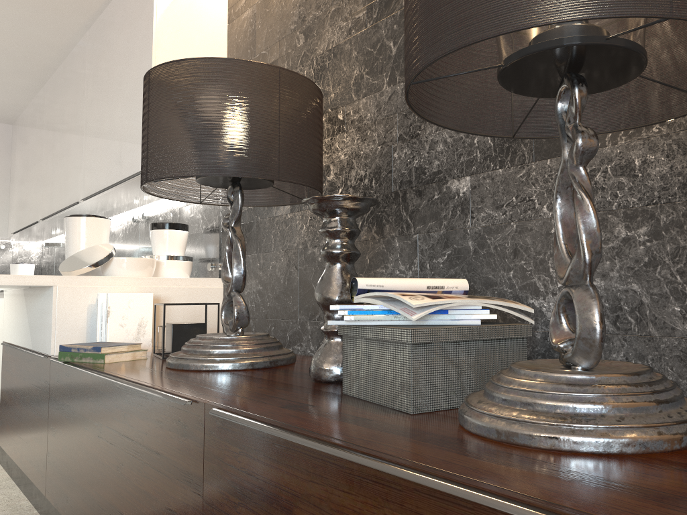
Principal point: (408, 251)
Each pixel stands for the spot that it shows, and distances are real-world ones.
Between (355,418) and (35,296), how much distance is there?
2.14 m

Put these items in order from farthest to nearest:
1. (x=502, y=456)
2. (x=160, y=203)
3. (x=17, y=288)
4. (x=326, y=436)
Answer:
(x=160, y=203) → (x=17, y=288) → (x=326, y=436) → (x=502, y=456)

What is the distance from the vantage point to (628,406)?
0.85 meters

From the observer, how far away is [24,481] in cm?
275

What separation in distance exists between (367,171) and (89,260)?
135 centimetres

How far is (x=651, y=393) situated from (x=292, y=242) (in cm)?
171

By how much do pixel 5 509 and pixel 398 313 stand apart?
7.80 ft

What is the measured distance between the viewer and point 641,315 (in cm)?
127

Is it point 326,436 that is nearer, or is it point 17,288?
point 326,436

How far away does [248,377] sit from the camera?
162 centimetres

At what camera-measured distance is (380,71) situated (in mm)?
1983

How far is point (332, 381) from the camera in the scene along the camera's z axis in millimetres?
1502

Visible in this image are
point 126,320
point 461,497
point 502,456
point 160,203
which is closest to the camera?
point 461,497

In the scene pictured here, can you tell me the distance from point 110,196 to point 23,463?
4.55ft

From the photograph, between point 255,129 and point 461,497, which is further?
point 255,129

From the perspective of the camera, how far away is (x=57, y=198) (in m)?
3.91

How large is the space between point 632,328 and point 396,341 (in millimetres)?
530

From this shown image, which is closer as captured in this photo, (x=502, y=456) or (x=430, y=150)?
(x=502, y=456)

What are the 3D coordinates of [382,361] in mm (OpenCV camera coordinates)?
(-52, 222, 1188)

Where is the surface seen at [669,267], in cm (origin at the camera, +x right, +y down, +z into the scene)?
(54, 3, 123)

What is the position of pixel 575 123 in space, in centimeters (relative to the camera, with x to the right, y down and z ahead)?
(29, -22, 102)

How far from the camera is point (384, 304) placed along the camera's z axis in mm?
1232

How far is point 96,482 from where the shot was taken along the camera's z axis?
178 cm
